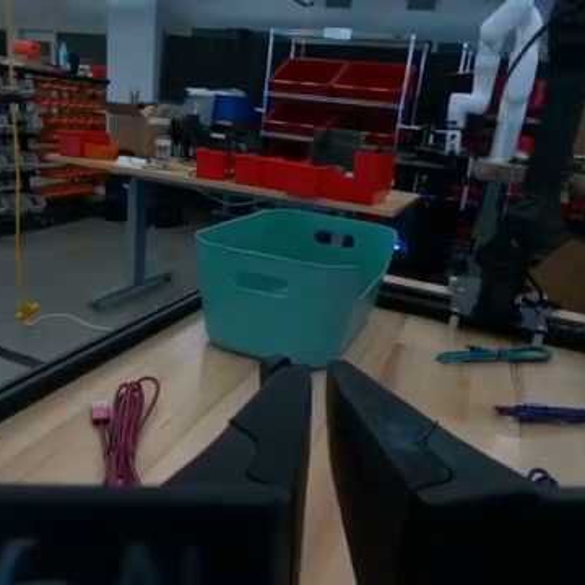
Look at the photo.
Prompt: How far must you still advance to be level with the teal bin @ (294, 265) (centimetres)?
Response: Measured along the approach axis, the fingertips are short of the teal bin @ (294, 265) by 38.4 cm.

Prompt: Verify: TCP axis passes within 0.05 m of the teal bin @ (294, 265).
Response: No.

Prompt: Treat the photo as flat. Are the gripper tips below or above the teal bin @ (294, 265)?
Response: In the photo, the gripper tips are below the teal bin @ (294, 265).

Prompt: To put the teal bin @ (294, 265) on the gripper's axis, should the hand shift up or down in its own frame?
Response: To aim directly at the teal bin @ (294, 265), the end effector must shift, in its own frame, down.

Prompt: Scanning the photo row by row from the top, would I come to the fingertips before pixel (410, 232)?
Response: No.

